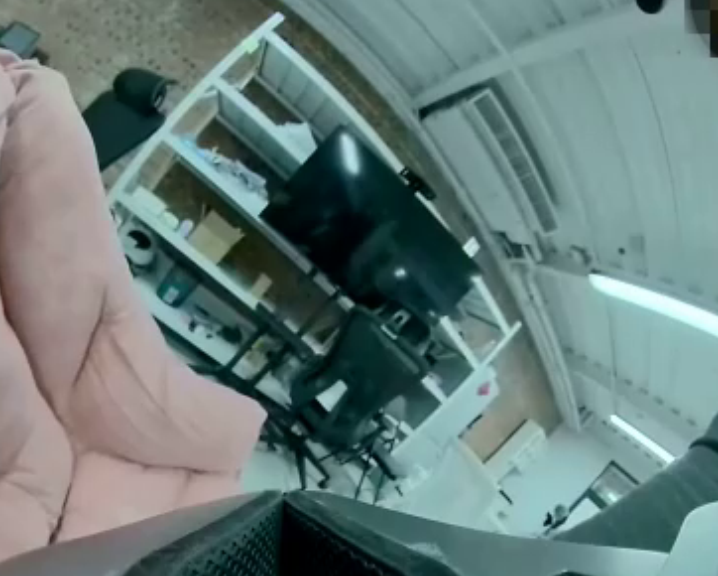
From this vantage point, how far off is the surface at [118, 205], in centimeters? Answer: About 175.8 centimeters from the camera.
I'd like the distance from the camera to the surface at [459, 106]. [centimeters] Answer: 221.2 centimeters from the camera.
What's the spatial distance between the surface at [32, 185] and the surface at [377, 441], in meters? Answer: Looks like 2.419 meters.
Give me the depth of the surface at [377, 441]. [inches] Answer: I'd say 85.4 inches.
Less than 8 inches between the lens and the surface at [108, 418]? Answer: Nope.
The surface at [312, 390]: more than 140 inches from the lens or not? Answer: Nope.
